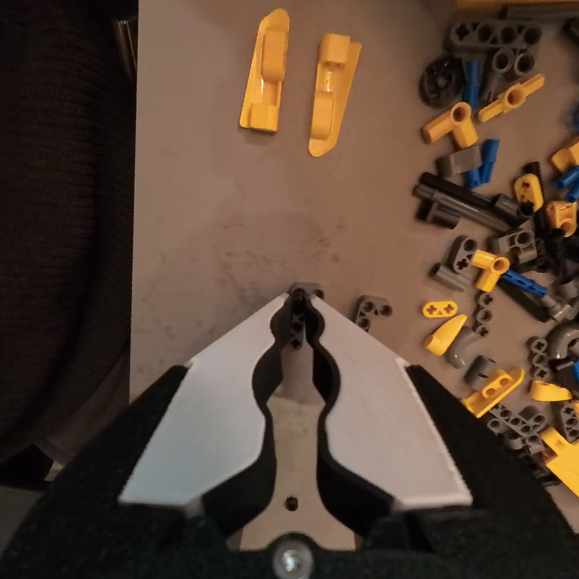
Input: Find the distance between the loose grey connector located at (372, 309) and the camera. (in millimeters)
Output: 163 mm
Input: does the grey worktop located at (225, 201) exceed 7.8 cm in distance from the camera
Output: yep
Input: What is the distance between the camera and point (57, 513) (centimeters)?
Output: 5.9 cm
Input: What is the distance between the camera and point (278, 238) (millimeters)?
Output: 165 mm
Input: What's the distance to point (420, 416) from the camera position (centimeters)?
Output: 7.7 cm
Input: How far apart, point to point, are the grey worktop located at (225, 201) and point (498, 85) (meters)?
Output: 0.114 m
